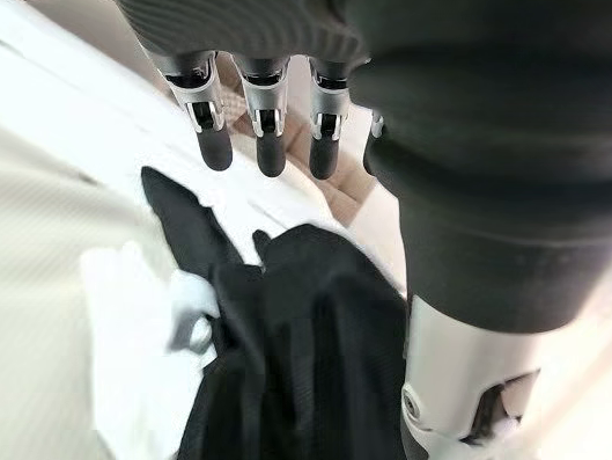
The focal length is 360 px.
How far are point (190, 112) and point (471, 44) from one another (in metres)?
0.116

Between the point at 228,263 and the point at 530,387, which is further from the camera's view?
the point at 228,263

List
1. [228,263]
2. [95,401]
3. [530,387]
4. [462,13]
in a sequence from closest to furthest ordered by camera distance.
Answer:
[462,13], [530,387], [95,401], [228,263]

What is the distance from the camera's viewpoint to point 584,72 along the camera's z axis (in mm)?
43

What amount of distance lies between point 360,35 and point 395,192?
0.99 inches

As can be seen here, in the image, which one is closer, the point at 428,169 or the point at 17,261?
the point at 428,169

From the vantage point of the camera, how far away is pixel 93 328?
0.172m

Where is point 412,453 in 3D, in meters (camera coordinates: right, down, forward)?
(0.024, 0.051, 0.081)

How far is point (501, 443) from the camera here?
0.072 metres

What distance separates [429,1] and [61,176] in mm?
324

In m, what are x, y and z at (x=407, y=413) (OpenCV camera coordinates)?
(0.022, 0.040, 0.078)

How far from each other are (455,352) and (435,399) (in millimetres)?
14

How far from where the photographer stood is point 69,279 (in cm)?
19.0

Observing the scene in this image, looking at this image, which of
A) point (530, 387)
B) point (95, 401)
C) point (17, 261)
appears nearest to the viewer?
point (530, 387)

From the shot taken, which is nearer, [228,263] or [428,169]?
[428,169]

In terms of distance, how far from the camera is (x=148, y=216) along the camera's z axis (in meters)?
0.330

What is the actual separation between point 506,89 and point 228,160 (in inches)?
5.49

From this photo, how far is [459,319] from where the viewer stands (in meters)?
0.060

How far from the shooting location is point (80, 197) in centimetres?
27.5

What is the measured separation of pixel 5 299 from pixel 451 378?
18.4 centimetres

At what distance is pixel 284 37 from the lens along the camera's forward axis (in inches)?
2.79

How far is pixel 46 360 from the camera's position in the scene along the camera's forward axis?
0.467 feet

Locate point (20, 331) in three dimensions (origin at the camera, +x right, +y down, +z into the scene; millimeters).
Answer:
(-121, 43, 145)
